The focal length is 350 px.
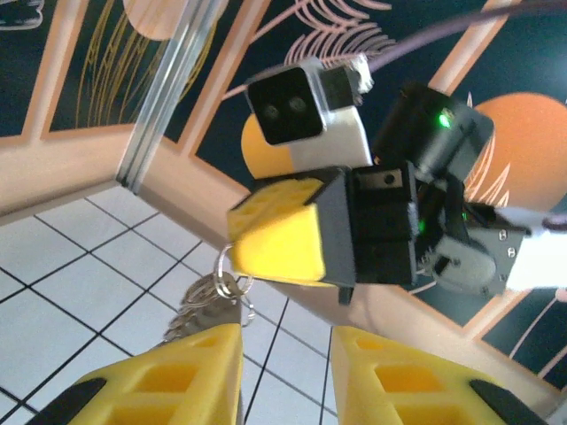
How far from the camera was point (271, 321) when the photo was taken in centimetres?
59.2

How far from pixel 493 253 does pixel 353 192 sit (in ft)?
0.455

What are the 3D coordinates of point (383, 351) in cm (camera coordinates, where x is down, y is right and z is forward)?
(2.9, 2.2, 7.5)

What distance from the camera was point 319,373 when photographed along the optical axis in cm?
54.9

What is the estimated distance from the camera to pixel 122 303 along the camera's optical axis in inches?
18.12

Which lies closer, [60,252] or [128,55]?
[60,252]

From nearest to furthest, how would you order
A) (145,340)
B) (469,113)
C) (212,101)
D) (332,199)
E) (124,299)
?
(332,199)
(469,113)
(145,340)
(124,299)
(212,101)

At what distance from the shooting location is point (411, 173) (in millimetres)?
192

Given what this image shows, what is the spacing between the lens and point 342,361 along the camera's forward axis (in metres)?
0.078

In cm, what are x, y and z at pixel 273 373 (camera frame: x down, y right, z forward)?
(22.7, -1.2, 49.9)

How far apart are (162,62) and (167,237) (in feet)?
1.058

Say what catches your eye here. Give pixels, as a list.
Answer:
- keyring (217, 287)

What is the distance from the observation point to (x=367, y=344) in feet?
0.257

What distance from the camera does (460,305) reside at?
705 millimetres

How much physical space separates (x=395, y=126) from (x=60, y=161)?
51.8 cm

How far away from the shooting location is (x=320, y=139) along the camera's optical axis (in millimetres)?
214

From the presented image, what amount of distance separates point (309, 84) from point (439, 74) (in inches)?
19.76

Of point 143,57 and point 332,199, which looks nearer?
point 332,199
